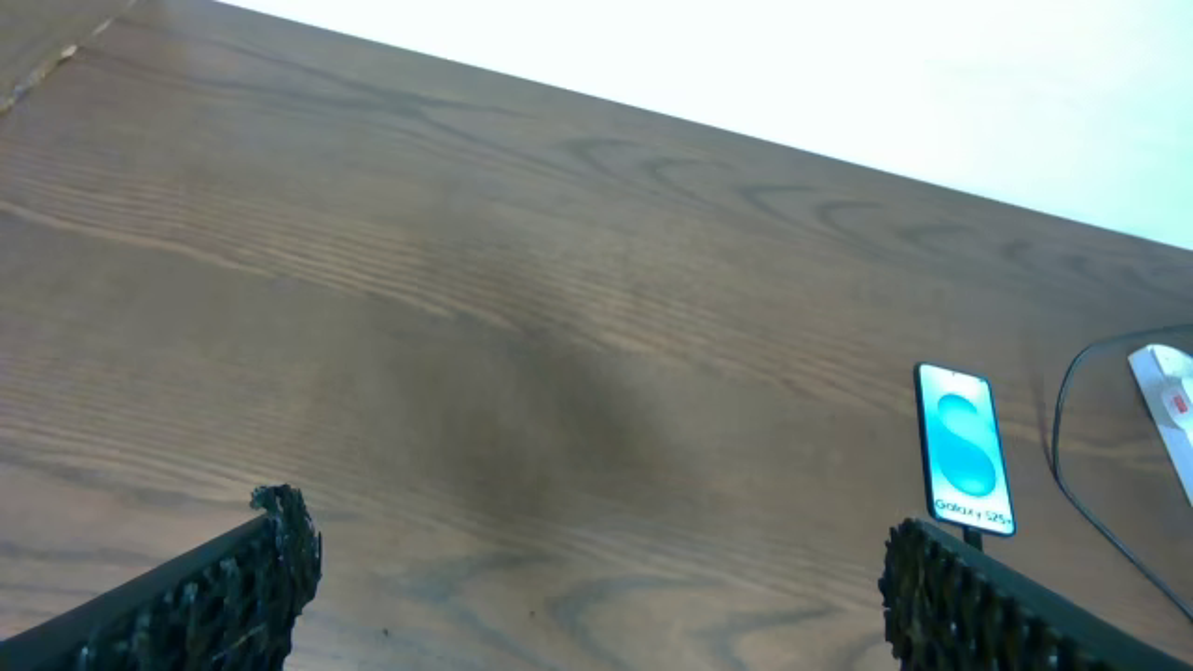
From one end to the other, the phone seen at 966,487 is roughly 15.1 cm.
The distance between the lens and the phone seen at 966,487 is 52.4 cm.
